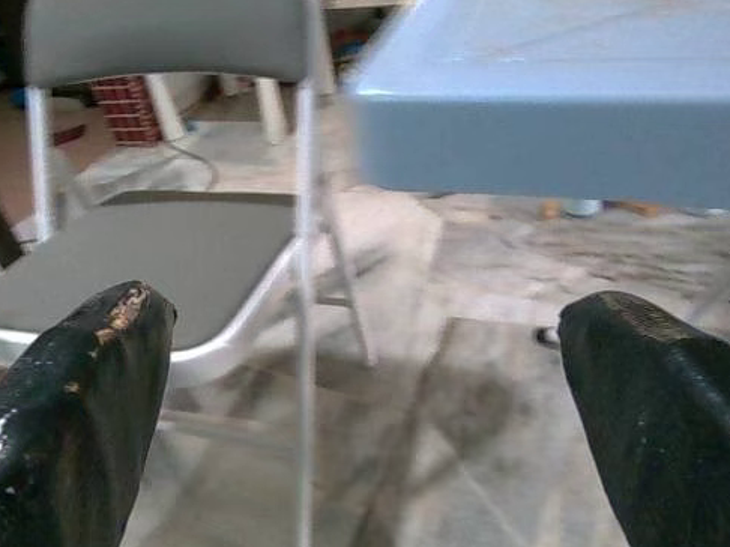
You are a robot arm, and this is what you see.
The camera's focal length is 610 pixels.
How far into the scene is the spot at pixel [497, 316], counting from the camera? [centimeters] 113.7
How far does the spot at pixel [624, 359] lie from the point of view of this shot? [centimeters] 8.4
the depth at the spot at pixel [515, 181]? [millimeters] 256
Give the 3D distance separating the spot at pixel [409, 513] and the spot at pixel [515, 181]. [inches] 28.2
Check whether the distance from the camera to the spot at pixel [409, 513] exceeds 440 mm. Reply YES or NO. YES
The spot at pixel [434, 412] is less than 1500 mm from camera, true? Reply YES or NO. YES
